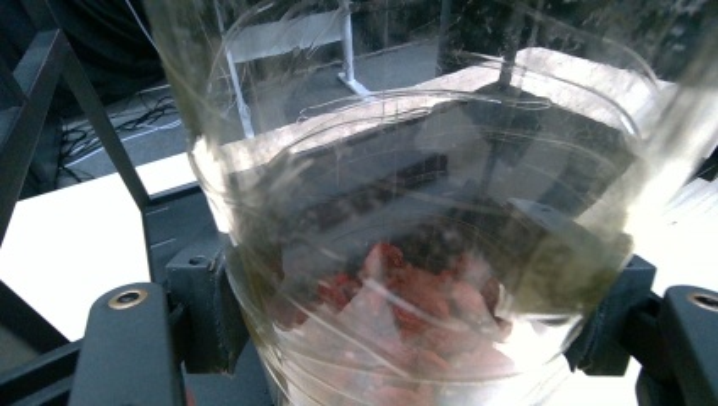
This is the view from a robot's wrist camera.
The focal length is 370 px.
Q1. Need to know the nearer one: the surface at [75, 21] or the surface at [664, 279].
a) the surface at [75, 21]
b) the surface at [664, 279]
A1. b

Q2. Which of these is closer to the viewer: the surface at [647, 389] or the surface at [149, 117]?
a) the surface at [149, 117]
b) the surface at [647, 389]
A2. b

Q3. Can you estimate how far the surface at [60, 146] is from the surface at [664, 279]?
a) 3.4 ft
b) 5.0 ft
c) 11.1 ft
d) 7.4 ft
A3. d

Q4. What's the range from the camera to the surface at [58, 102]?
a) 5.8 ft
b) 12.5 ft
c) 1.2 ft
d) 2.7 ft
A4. a

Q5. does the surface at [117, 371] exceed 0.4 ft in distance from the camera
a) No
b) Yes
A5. a

